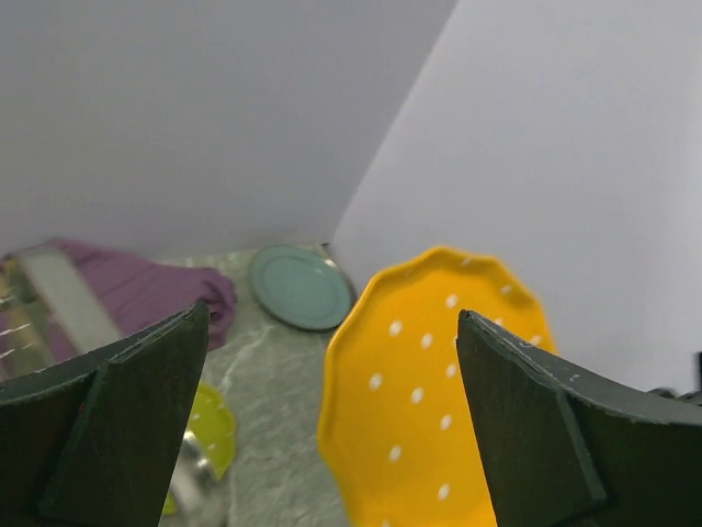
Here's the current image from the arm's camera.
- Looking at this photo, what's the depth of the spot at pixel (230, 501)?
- 56.6 centimeters.
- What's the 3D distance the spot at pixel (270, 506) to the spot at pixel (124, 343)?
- 56.8 centimeters.
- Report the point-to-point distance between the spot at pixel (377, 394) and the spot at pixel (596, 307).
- 51.5 centimeters.
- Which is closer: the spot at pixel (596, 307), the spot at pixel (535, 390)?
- The spot at pixel (535, 390).
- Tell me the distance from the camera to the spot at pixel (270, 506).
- 58.2 centimeters.
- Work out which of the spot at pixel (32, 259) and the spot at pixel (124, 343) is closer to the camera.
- The spot at pixel (124, 343).
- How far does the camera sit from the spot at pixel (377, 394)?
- 26.7 centimeters.
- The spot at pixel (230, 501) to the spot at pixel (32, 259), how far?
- 46.3 centimeters.
